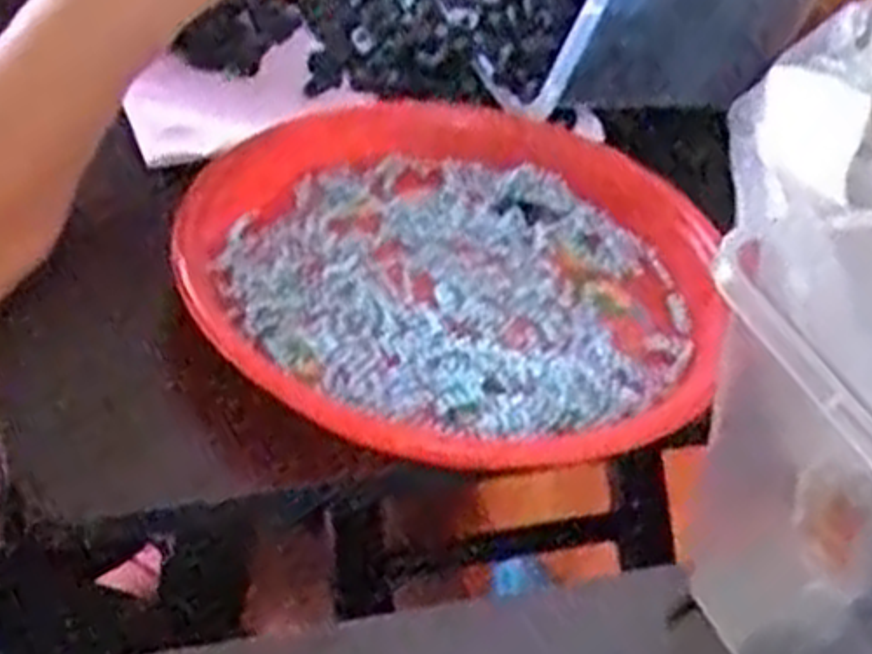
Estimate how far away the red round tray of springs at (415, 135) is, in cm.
61.3
